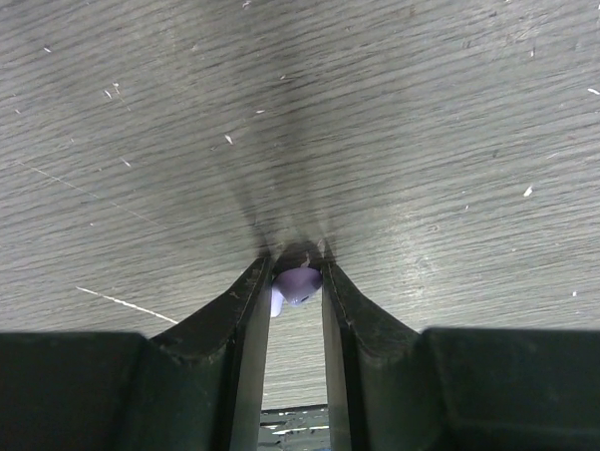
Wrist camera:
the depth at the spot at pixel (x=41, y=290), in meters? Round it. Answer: 0.17 meters
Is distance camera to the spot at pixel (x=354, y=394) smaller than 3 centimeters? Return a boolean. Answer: false
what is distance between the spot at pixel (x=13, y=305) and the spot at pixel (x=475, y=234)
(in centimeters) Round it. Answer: 20 centimeters
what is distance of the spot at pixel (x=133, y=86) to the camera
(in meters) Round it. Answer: 0.11 meters
